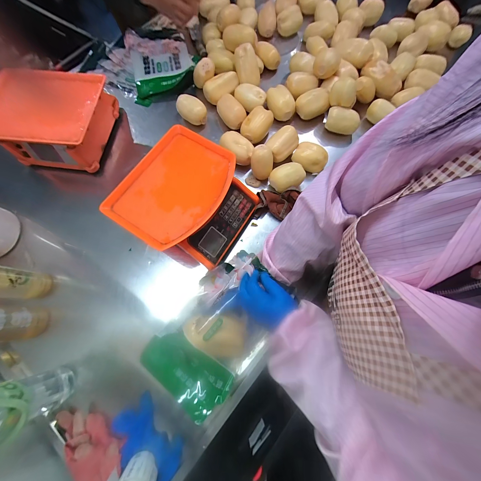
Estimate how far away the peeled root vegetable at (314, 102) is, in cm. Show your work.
Opposite edges: (295, 103), (329, 103)
Real size ≈ 10.9 cm
Size in the image = 329 - 295 = 34 px
Focal length ≈ 210 px
Distance = focal length * real size / size in the image = 210 * 10.9 / 34 = 67.3 cm
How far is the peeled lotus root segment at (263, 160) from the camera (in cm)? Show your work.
Opposite edges: (262, 144), (262, 181)
Real size ≈ 10.5 cm
Size in the image = 181 - 144 = 37 px
Distance = focal length * real size / size in the image = 210 * 10.5 / 37 = 59.6 cm
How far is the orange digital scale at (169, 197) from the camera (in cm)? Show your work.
Opposite edges: (138, 162), (241, 233)
Real size ≈ 31.8 cm
Size in the image = sqrt((241 - 138)^2 + (233 - 162)^2) = 125 px
Distance = focal length * real size / size in the image = 210 * 31.8 / 125 = 53.4 cm
